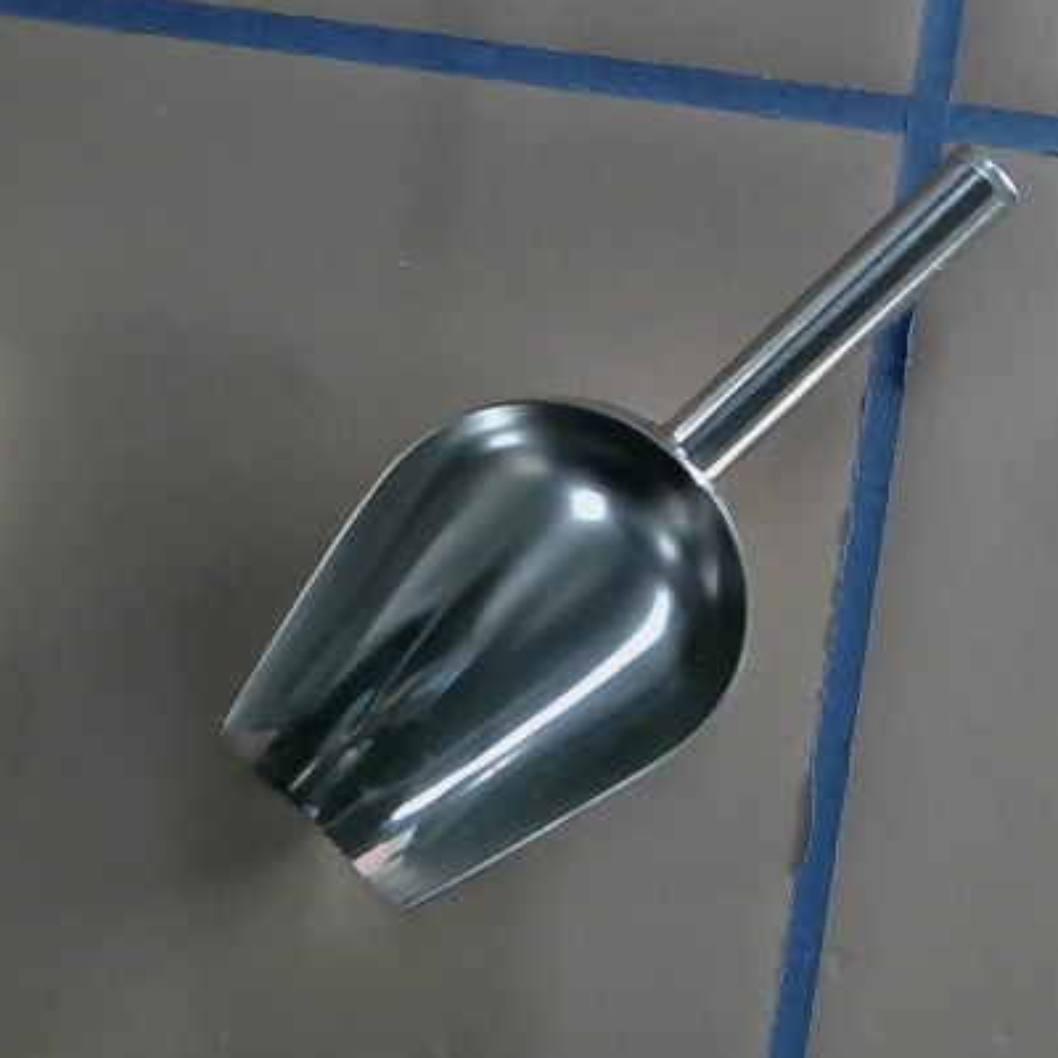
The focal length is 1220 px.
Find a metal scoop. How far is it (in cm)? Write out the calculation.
Pixel: (519, 622)
Edge pixels: (319, 822), (984, 156)
Span in the image = √((984 - 319)² + (822 - 156)²) = 941 px
True span ≈ 23.4 cm
Distance = focal length × true span / span in the image = 1220 × 23.4 / 941 = 30.3 cm
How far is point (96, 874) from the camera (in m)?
0.34
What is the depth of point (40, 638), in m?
0.34
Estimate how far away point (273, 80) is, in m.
0.33
